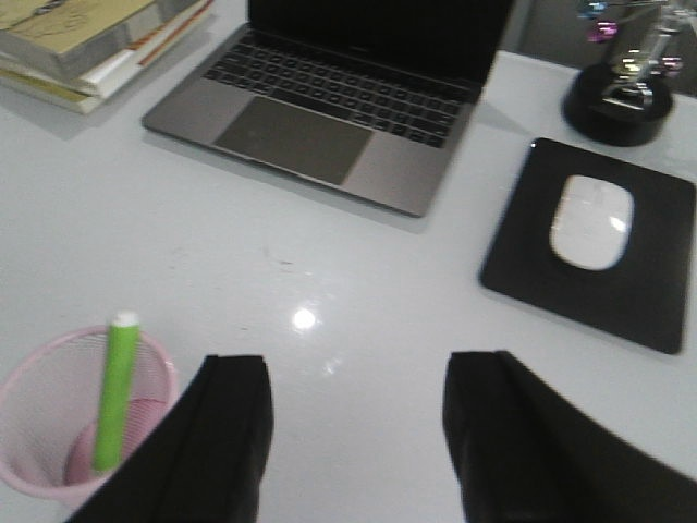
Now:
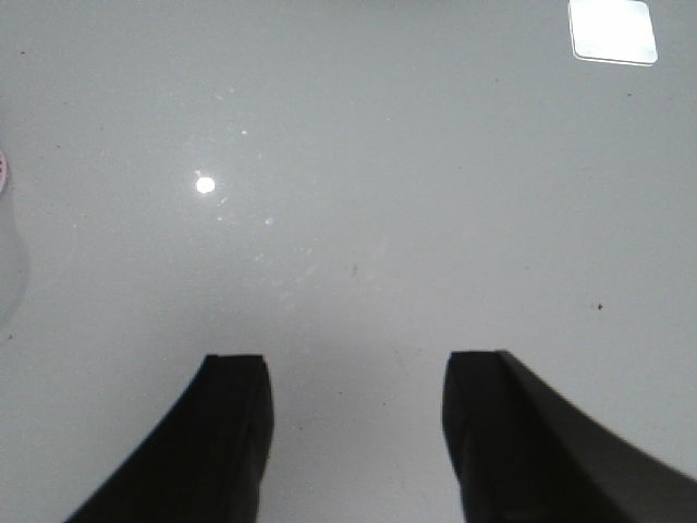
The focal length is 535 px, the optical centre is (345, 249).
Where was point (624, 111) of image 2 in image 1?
out of view
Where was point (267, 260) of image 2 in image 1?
out of view
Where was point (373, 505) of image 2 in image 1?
out of view
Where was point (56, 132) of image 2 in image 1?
hidden
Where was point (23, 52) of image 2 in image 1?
[247, 324]
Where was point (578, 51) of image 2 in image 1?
out of view
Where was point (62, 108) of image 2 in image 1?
hidden
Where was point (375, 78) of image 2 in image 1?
hidden
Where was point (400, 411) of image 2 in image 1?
out of view
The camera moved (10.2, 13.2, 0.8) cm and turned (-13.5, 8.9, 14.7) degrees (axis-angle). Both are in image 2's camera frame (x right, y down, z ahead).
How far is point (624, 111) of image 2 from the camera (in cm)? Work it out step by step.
Same point in image 1: out of view, so can't triangulate
Depth ≈ 39.5 cm
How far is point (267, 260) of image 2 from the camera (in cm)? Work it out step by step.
Same point in image 1: out of view, so can't triangulate
Depth ≈ 33.3 cm
